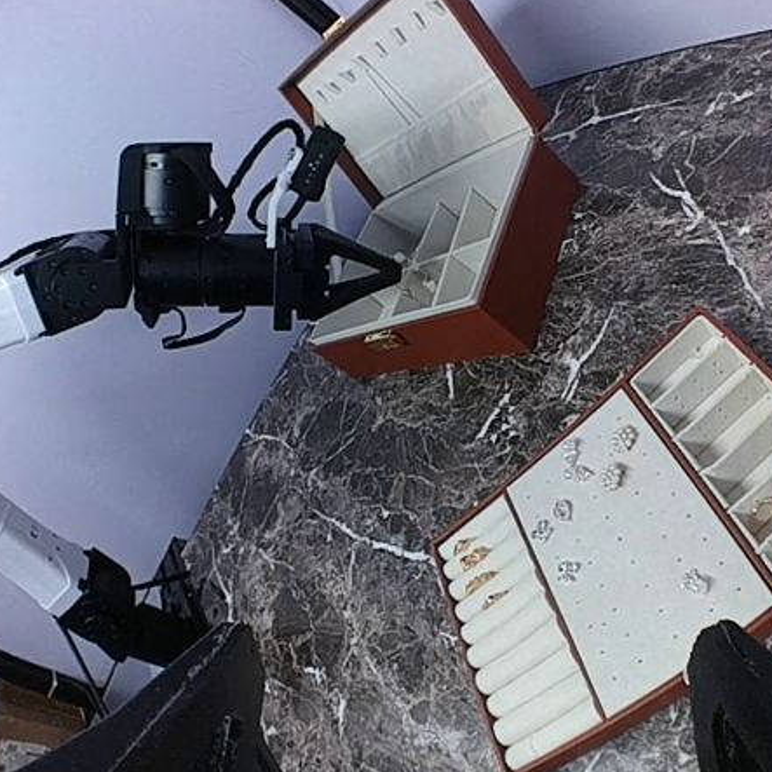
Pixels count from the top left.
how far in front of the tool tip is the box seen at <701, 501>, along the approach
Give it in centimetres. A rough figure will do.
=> around 13 cm
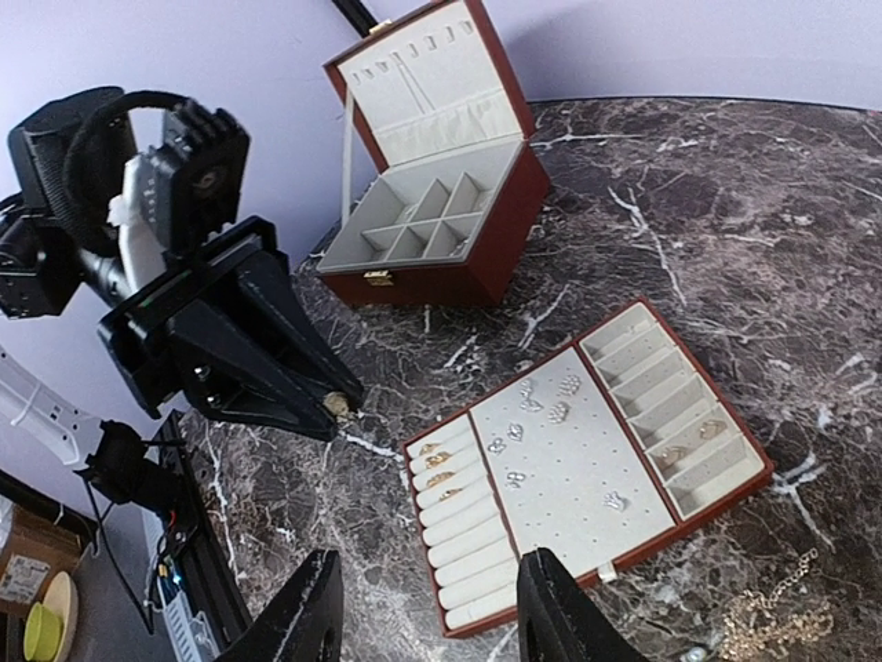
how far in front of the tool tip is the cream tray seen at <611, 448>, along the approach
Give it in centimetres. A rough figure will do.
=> around 14 cm
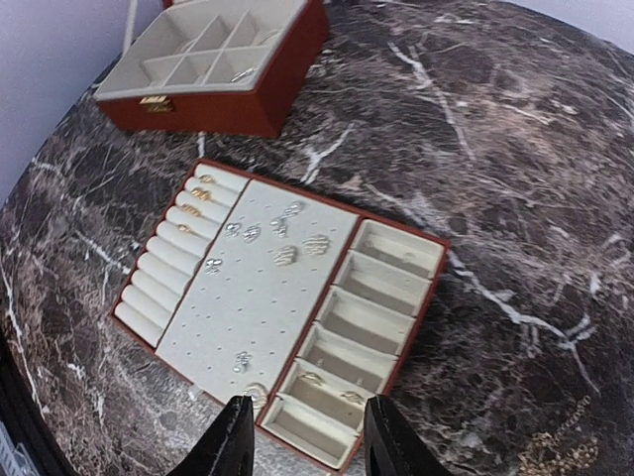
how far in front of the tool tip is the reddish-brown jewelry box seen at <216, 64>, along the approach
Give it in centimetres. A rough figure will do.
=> around 29 cm
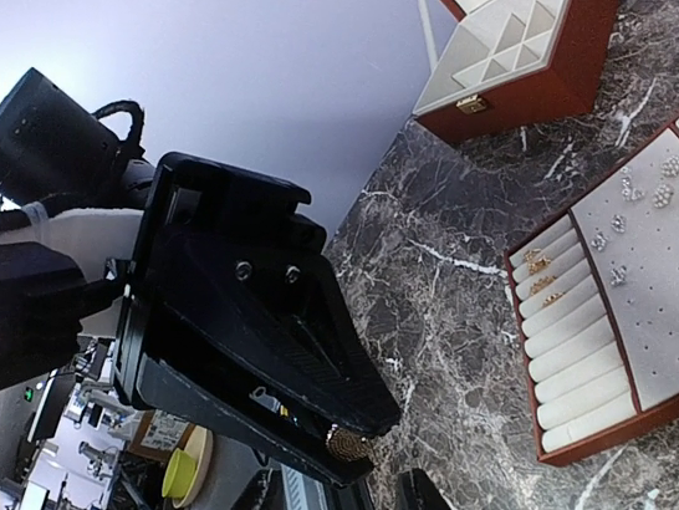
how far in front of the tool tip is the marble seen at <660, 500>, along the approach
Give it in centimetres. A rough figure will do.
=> around 2 cm
